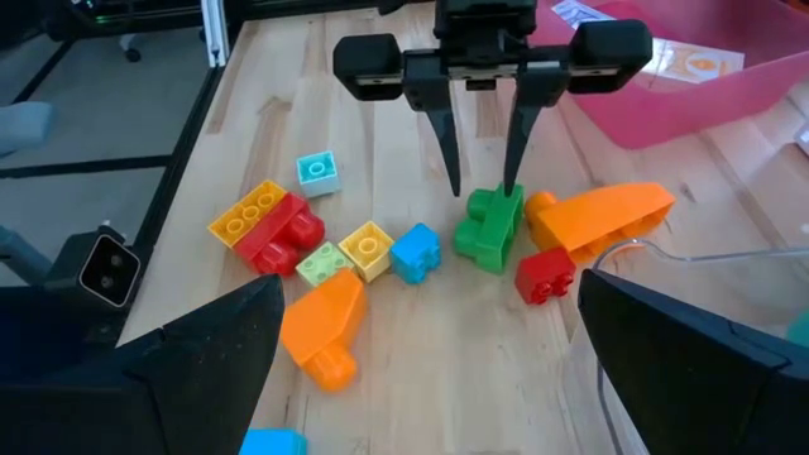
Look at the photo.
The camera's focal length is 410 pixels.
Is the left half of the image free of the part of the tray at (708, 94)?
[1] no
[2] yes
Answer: 2
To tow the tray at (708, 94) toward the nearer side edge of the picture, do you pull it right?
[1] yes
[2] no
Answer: 1
